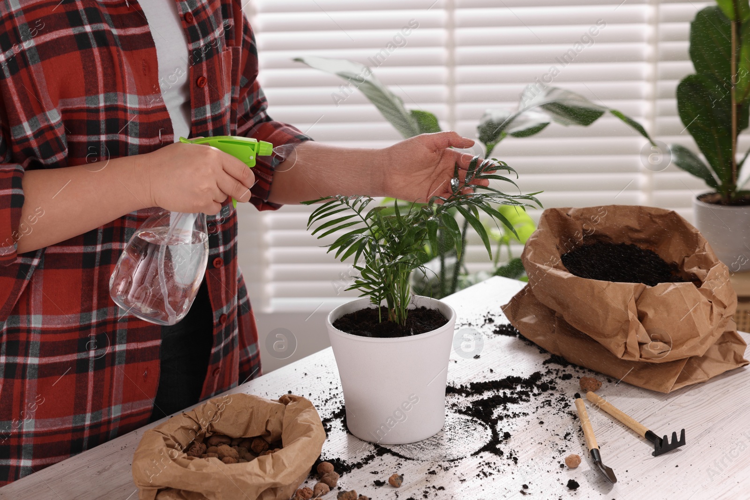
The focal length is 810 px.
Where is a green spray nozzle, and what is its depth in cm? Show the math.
Position in the image: (236, 148)
Endpoints: (180, 137), (270, 155)
Span in the image = sqrt((270 - 180)^2 + (155 - 137)^2) = 92 px
True span: about 8.9 cm
Depth = focal length * true span / span in the image = 810 * 8.9 / 92 = 78.4 cm
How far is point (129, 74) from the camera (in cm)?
87.8
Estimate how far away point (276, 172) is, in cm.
108.3
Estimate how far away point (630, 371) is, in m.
0.929
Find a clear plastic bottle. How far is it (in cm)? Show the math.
Position in the image: (172, 250)
Endpoints: (132, 314), (242, 137)
Span in the image = sqrt((242 - 132)^2 + (314 - 137)^2) = 208 px
True span: about 21.4 cm
Depth = focal length * true span / span in the image = 810 * 21.4 / 208 = 83.3 cm
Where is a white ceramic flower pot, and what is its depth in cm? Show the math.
Position in the image: (393, 377)
Endpoints: (367, 299), (396, 443)
Span in the image = sqrt((396 - 367)^2 + (443 - 299)^2) = 147 px
True span: about 14.8 cm
Depth = focal length * true span / span in the image = 810 * 14.8 / 147 = 81.6 cm
